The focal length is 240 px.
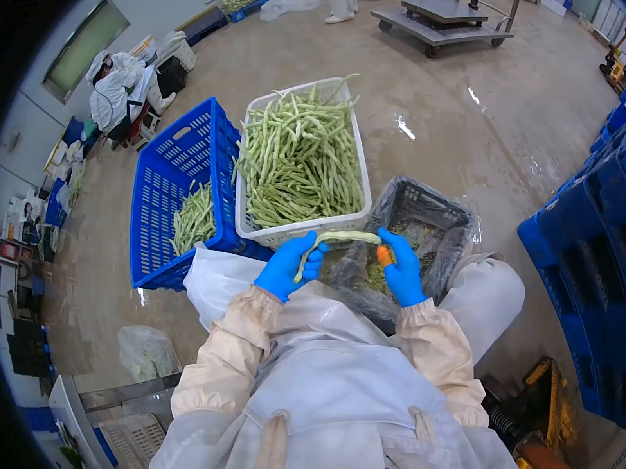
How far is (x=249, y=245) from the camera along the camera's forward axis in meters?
0.736

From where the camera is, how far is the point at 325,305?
53.4 centimetres

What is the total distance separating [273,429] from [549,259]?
88.3cm

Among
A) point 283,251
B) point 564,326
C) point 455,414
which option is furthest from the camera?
point 564,326

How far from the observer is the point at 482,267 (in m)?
0.380

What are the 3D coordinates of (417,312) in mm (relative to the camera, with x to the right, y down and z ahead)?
(170, 129, 355)

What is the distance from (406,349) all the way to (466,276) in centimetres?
18.9

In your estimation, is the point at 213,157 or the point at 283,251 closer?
the point at 283,251

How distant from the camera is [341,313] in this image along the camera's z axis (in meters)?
0.519

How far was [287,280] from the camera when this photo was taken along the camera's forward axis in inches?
15.27

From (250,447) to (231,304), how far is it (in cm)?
22.9

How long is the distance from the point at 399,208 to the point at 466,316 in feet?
1.635

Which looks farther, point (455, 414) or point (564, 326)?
point (564, 326)

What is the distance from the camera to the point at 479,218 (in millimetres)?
725

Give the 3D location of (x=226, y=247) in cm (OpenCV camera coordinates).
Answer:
(-24.0, 3.2, 63.8)

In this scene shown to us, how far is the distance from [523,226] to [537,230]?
0.262 feet

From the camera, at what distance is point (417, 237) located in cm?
77.1

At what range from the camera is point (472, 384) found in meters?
0.273

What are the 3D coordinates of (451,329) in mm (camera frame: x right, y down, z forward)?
(235, 163, 339)

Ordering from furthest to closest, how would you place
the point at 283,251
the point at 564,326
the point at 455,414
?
the point at 564,326, the point at 283,251, the point at 455,414

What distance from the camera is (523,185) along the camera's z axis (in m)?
0.652

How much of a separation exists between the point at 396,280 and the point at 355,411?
0.808 feet
